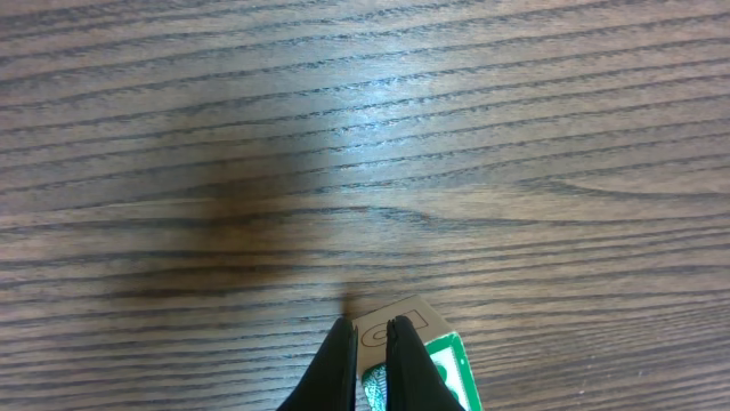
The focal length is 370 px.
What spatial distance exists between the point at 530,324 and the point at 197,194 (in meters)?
0.127

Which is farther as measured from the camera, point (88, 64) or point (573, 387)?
point (573, 387)

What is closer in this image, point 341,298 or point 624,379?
point 341,298

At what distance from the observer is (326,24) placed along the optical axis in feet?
0.379

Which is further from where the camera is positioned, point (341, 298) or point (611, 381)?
point (611, 381)

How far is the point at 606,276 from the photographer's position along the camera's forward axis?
0.476 feet

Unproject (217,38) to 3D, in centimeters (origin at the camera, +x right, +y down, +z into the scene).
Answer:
(-4.5, -5.0, 11.0)

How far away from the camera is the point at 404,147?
0.407 feet

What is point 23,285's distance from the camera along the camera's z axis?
0.107 metres

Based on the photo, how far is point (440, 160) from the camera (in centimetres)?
12.7

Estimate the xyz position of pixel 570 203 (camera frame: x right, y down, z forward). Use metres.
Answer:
(0.076, -0.001, 0.139)

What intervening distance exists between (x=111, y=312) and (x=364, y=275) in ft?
0.259

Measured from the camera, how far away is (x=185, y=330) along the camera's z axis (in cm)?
11.6

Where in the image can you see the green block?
(445,360)

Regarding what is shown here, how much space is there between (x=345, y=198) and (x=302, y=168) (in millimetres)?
17

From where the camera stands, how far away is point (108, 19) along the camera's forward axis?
4.10 inches

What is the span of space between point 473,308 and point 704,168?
0.113 m

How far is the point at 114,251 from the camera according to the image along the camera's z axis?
0.110 meters
